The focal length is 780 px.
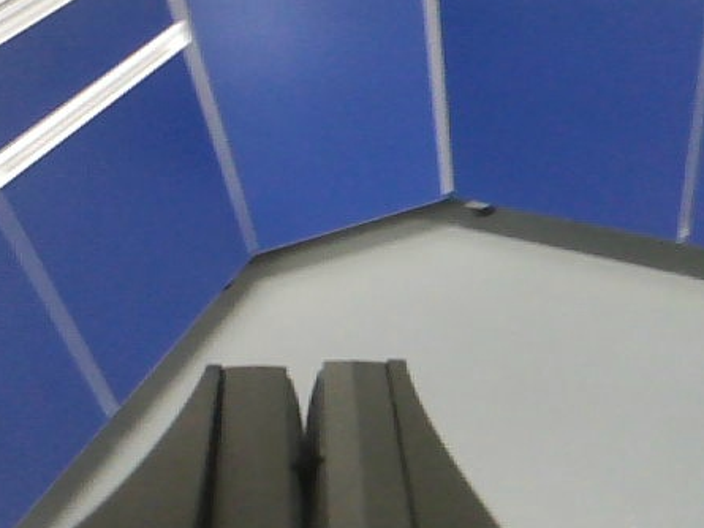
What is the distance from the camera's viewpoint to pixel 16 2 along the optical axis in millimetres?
859

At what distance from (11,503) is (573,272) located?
93.8 cm

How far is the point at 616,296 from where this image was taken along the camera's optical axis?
129.7 cm

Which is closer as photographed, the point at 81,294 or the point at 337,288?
the point at 81,294

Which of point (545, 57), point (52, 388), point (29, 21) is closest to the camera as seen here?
point (29, 21)

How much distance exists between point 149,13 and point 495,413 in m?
0.757

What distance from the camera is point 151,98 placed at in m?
1.080

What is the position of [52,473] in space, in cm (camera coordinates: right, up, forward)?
(-41.6, -29.2, 107.8)

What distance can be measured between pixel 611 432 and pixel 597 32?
55.9 centimetres

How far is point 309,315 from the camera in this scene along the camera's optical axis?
1359 mm

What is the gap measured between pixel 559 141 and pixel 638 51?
0.663 ft

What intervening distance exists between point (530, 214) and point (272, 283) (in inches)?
19.67

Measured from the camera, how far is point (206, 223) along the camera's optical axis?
1.254 meters

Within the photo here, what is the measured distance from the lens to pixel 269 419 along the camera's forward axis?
0.352 feet

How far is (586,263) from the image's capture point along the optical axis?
1.361 meters

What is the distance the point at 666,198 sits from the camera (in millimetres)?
1229

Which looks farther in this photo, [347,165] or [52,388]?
[347,165]

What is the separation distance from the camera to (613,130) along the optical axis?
3.911 feet

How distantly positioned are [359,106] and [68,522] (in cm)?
77.8

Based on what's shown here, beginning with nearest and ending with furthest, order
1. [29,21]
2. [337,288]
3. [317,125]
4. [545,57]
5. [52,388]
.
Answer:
[29,21], [52,388], [545,57], [317,125], [337,288]

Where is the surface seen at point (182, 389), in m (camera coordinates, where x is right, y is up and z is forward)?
(-0.278, -0.207, 1.272)

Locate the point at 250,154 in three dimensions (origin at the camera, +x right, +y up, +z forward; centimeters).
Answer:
(-16.7, 18.2, 126.8)

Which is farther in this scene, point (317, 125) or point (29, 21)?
point (317, 125)
